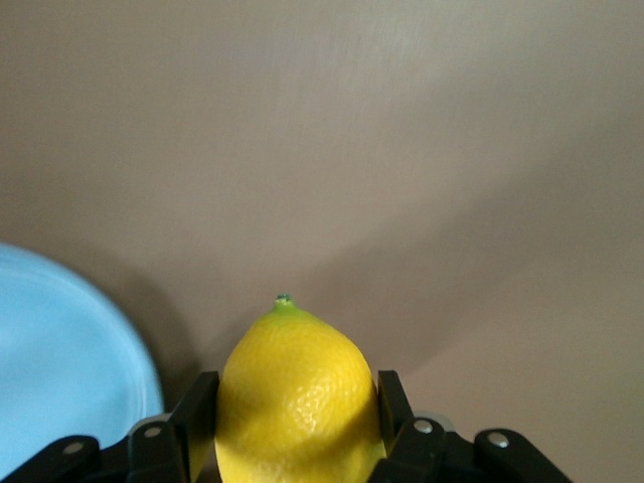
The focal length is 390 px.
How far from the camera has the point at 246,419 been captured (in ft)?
0.407

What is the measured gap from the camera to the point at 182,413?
122 millimetres

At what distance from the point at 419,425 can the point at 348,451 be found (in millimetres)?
25

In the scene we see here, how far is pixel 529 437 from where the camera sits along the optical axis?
24.0 centimetres

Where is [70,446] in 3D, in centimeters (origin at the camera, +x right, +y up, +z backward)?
(-6.7, -5.4, -10.2)

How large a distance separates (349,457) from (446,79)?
0.179 metres

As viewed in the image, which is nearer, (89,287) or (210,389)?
(210,389)

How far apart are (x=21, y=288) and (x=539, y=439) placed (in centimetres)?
31.0

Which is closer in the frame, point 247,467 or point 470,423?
point 247,467

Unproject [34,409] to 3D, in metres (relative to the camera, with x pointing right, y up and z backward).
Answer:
(-0.161, -0.092, -0.215)

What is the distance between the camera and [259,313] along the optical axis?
0.709ft

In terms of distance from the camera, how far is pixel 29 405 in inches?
8.43

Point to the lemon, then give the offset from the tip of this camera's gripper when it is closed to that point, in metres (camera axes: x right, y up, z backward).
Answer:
[296,398], offset (0.002, 0.011, 0.042)

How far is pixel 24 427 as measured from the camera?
0.709 ft

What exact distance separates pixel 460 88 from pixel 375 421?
16.6cm

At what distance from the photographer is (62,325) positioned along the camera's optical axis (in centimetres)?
20.6

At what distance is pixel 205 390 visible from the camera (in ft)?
0.453
